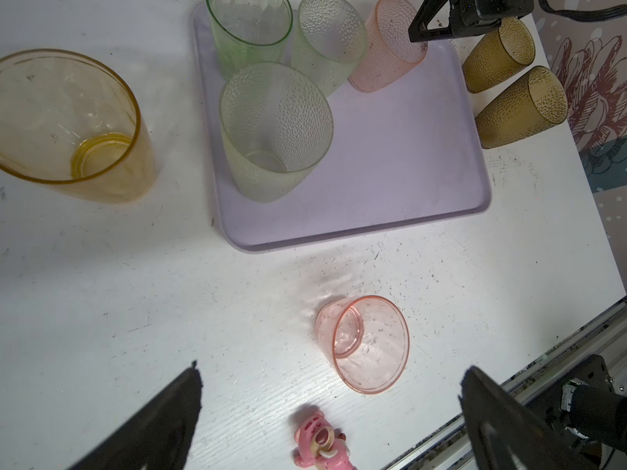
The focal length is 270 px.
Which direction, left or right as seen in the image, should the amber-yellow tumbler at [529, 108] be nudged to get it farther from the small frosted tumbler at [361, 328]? right
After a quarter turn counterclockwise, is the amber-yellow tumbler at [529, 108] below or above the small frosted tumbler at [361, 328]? above
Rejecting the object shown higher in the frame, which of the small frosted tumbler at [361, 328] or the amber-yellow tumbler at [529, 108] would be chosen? the small frosted tumbler
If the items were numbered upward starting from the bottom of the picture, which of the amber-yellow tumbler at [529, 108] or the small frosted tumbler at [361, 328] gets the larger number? the amber-yellow tumbler
